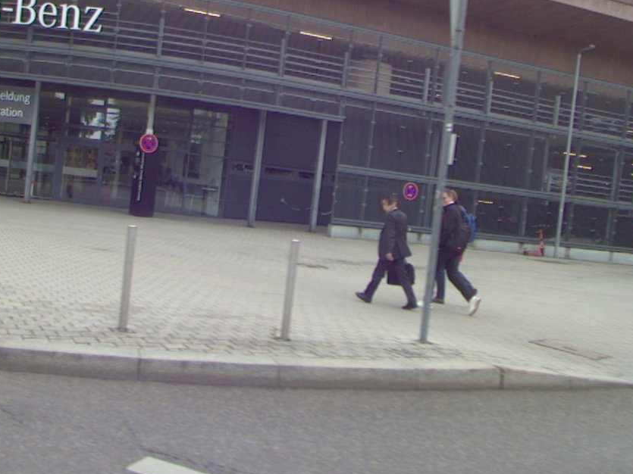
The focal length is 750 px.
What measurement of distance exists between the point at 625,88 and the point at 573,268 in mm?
10338

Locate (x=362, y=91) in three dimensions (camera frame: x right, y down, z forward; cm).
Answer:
(159, -497, 2677)

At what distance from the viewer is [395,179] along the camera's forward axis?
90.8 ft

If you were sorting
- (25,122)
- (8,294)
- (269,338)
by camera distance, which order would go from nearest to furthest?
(269,338) → (8,294) → (25,122)

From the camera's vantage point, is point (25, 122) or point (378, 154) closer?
point (25, 122)

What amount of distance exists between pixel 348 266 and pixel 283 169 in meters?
12.5

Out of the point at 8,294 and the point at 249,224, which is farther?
the point at 249,224

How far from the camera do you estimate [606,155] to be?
39.2 metres

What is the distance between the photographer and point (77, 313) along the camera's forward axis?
23.6ft

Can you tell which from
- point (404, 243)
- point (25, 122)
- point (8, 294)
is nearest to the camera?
point (8, 294)

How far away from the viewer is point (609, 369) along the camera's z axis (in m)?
8.93

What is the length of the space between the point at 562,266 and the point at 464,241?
1672cm

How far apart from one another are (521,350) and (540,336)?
1.57 m

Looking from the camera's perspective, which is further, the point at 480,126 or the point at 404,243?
the point at 480,126

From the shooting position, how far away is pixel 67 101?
88.4 feet

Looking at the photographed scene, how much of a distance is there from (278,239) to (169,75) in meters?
6.29

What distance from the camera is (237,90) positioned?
83.5 feet

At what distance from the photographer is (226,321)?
26.2 feet

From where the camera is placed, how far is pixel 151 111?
24736mm

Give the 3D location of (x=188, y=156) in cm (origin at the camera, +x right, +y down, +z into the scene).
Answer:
(-486, -293, 2771)

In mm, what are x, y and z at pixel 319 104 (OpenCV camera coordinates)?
(62, -4420, 25750)

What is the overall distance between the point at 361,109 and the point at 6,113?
1236cm

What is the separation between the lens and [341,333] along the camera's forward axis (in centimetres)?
797
